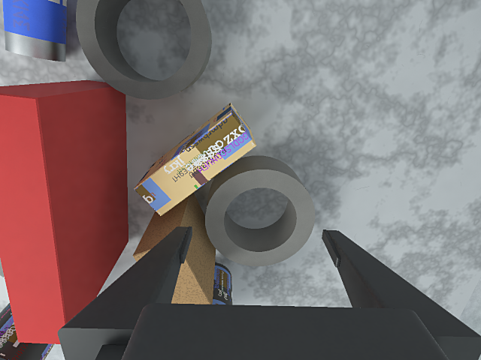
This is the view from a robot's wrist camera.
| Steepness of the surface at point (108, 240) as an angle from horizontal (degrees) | 90 degrees |
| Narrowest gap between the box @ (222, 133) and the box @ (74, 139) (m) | 0.029 m |
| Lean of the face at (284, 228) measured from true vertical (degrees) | 0 degrees |
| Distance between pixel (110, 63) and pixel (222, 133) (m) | 0.111 m |
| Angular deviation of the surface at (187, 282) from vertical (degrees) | 90 degrees |
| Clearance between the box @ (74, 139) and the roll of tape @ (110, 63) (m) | 0.003 m |
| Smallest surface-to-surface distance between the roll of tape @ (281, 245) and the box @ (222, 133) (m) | 0.018 m |
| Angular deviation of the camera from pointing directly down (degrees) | 21 degrees |
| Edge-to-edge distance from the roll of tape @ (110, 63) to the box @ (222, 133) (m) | 0.037 m |
